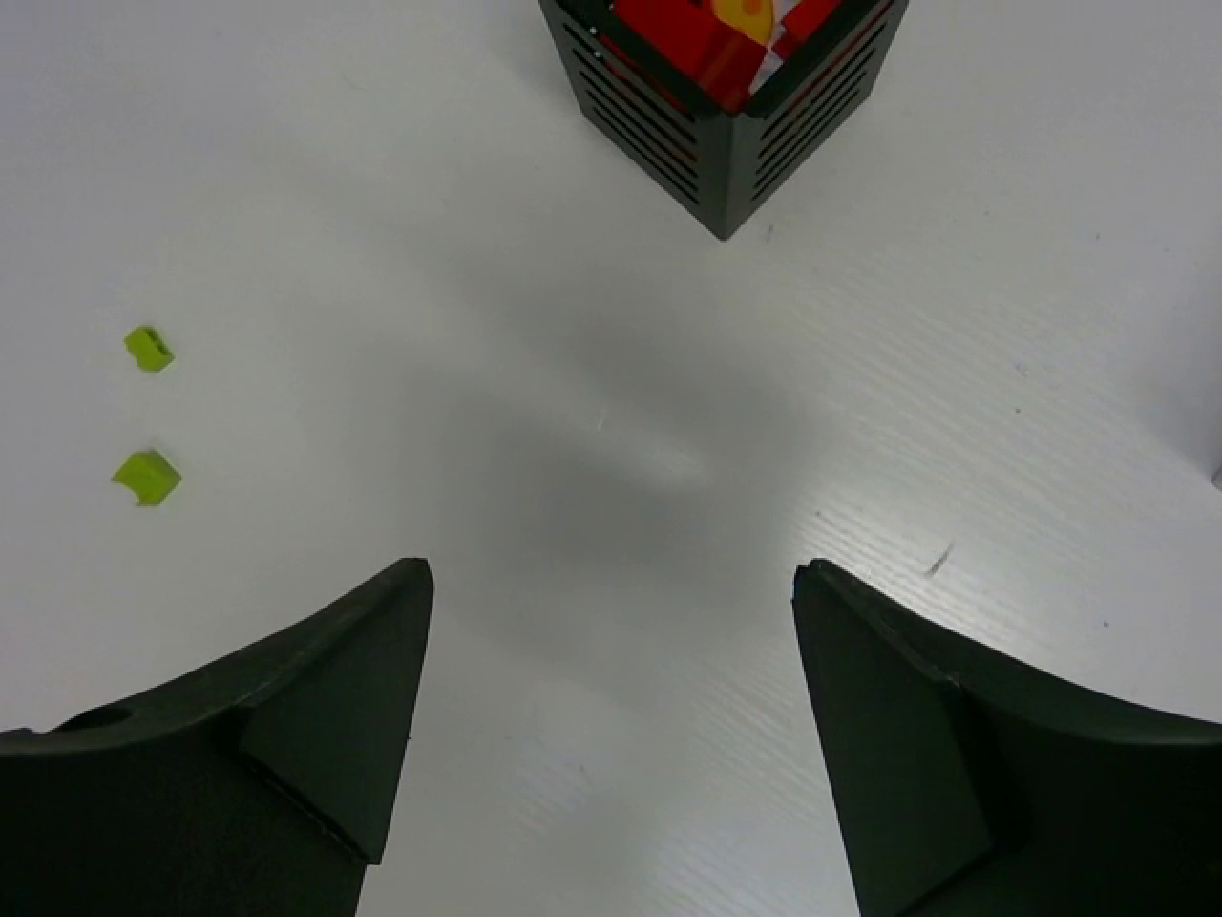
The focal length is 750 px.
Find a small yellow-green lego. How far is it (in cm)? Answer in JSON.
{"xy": [146, 472], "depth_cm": 29.5}
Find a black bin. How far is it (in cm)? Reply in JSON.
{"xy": [718, 161], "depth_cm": 20.3}
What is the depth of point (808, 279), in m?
0.272
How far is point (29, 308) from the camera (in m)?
0.310
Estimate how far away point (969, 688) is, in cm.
8.3
